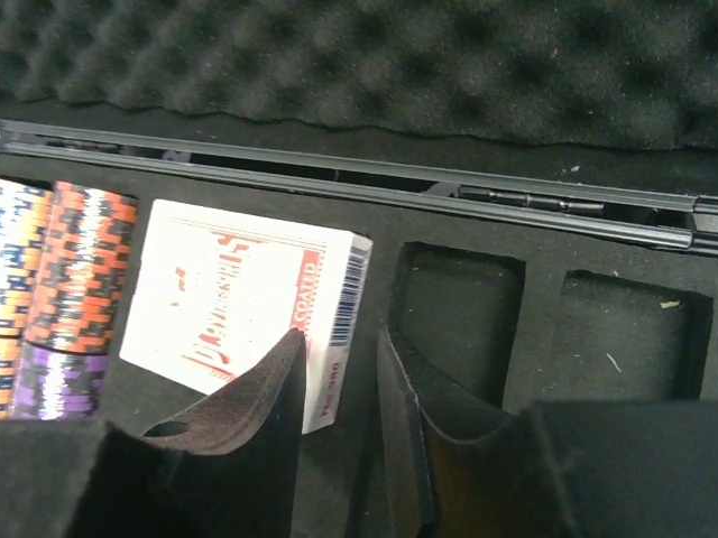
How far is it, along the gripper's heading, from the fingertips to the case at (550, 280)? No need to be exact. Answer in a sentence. In the pointing direction, the distance still to close between the jaws and the case at (550, 280) is 0.01 m.
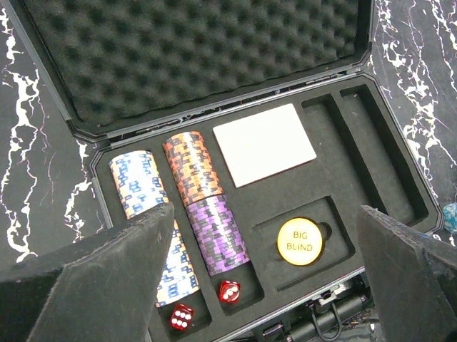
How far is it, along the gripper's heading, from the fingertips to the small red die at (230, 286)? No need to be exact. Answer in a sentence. In the pointing direction, the distance still to close between the jaws and the small red die at (230, 286) is 0.02 m.
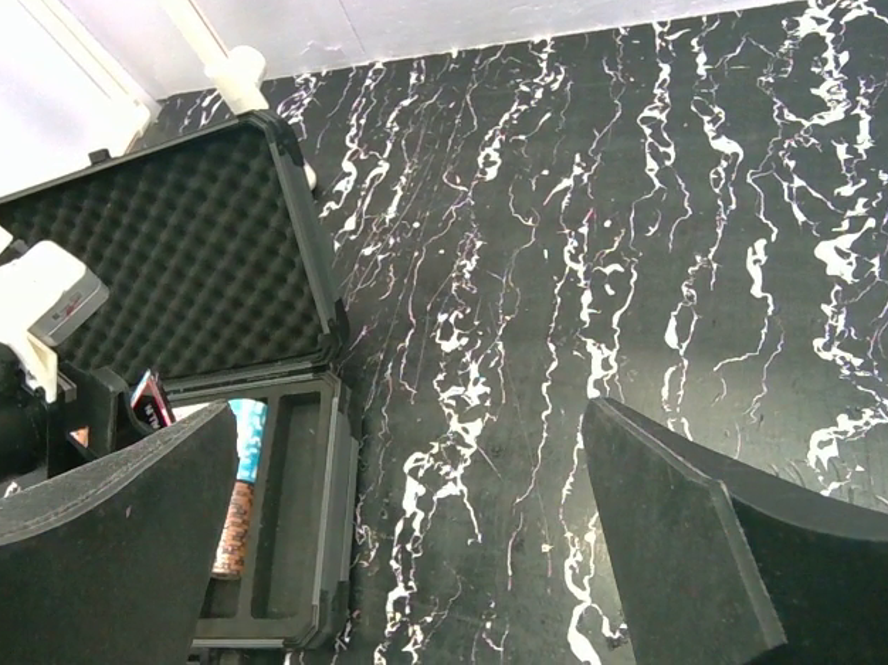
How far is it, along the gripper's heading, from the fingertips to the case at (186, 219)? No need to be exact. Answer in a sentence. In the pointing direction, the distance still to close between the jaws and the case at (186, 219) is 0.34 m.
